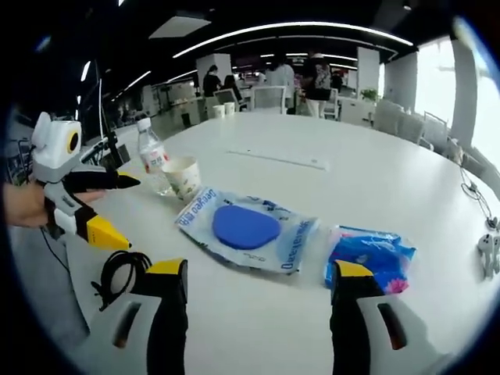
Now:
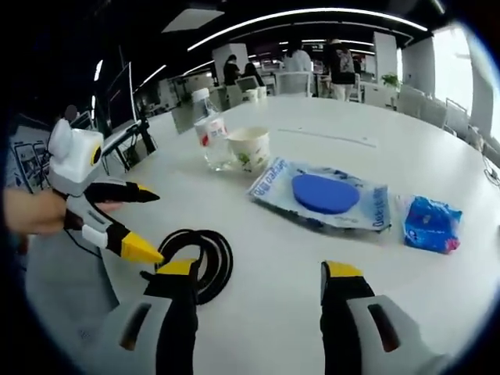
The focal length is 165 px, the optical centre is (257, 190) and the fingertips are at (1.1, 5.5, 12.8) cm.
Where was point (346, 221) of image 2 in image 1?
[253, 259]
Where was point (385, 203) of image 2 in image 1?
[302, 242]
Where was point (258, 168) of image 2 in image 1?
[189, 197]
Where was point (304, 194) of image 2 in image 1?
[220, 227]
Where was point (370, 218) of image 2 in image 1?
[281, 258]
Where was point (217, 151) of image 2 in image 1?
[158, 178]
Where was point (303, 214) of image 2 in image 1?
[212, 248]
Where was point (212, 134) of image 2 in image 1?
[151, 163]
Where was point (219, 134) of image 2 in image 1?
[159, 163]
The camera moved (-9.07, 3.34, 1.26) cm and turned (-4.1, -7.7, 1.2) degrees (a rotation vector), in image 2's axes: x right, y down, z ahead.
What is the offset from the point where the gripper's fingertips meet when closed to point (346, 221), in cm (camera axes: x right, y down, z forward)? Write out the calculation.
Same point in image 1: (253, 259)
Lens distortion: too large to triangulate
Depth by eye ≈ 18.7 cm
Right of the camera ≈ 11.4 cm
Down from the camera ≈ 4.0 cm
Offset = (right, down, depth) - fingertips = (11.4, 4.0, 18.7) - (1.1, 5.5, 12.8) = (10.3, -1.5, 5.9) cm
Is that point where the fingertips would close? no
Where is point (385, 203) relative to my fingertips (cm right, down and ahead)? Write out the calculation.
Same point in image 1: (302, 242)
Lens distortion: too large to triangulate
Depth by eye ≈ 17.5 cm
Right of the camera ≈ 17.4 cm
Down from the camera ≈ 1.8 cm
Offset = (right, down, depth) - fingertips = (17.4, 1.8, 17.5) - (1.1, 5.5, 12.8) = (16.3, -3.7, 4.7) cm
Is that point where the fingertips would close? no
